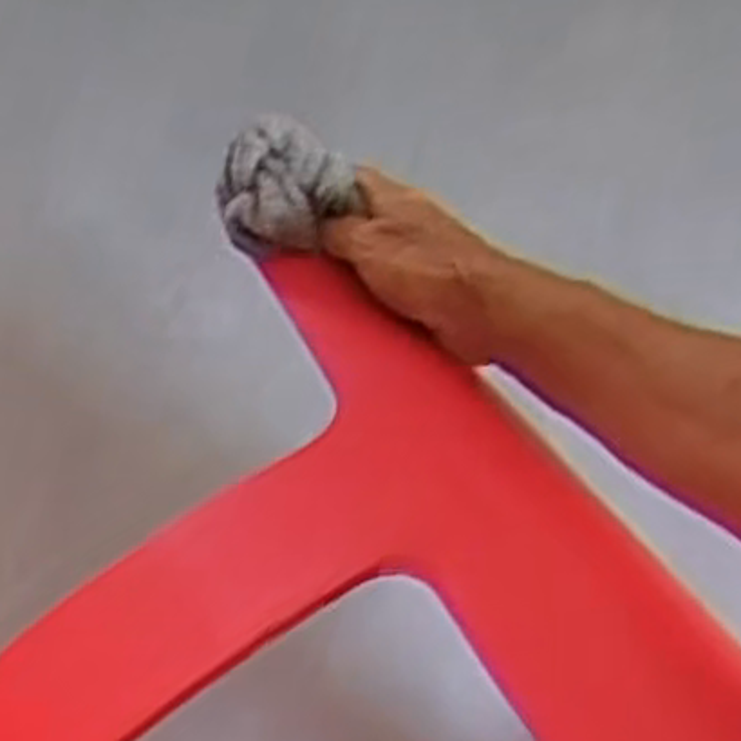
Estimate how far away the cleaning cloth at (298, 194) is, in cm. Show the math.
Endpoints: (214, 193), (363, 194)
True size ≈ 6.9 cm
Apparent size = sqrt((363 - 214)^2 + (194 - 193)^2) = 149 px
Focal length ≈ 1400 px
Distance from the camera = focal length * true size / apparent size = 1400 * 6.9 / 149 = 64.8 cm
